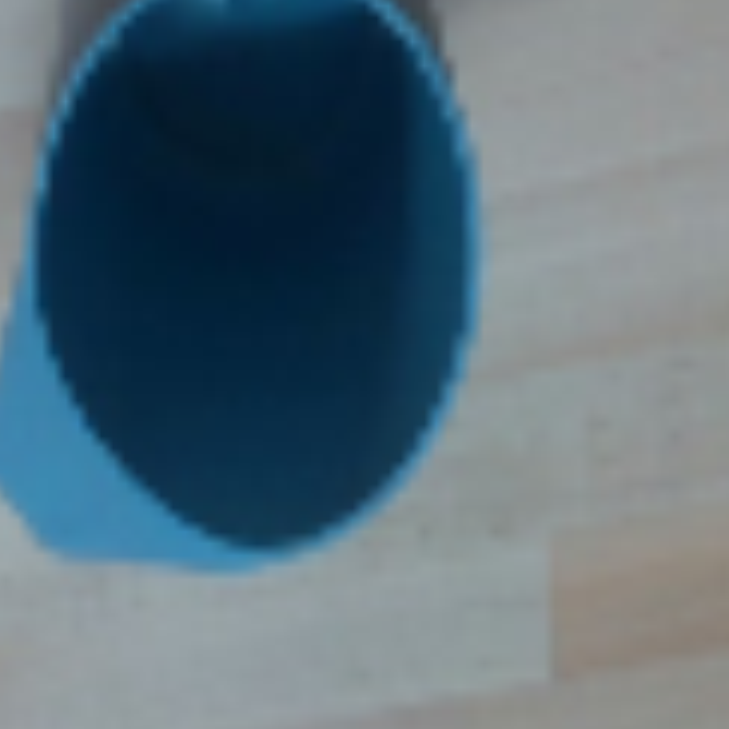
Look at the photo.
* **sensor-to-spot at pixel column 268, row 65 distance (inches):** 13.3
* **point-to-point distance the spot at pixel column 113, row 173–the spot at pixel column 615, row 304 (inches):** 5.0
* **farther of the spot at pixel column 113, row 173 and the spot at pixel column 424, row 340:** spot at pixel column 113, row 173
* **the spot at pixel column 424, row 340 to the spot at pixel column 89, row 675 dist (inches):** 6.5
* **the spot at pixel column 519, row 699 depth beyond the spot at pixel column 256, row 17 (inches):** 3.0
